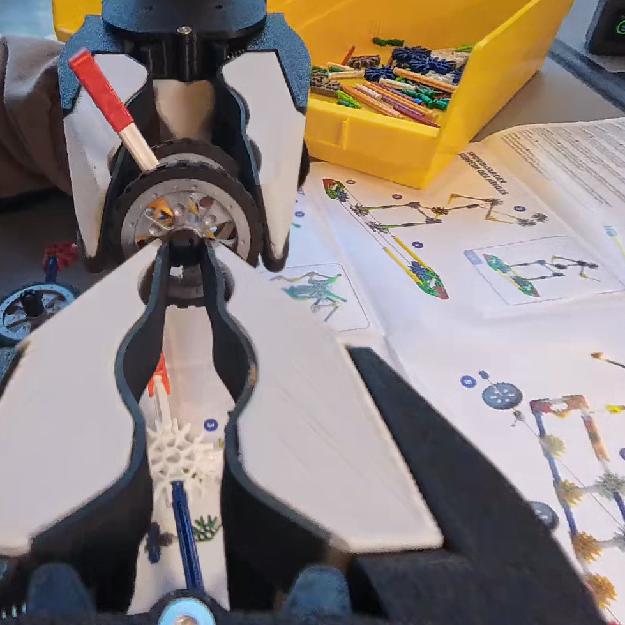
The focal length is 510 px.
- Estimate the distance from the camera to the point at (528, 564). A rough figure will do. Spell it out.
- seven centimetres
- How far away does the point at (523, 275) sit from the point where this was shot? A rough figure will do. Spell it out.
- thirty-three centimetres
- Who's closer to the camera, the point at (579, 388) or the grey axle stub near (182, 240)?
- the grey axle stub near (182, 240)
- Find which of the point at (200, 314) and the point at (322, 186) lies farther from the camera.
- the point at (322, 186)
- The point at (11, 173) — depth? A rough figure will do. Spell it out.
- thirty-three centimetres
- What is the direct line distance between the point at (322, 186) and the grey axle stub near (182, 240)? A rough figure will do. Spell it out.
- twenty-seven centimetres
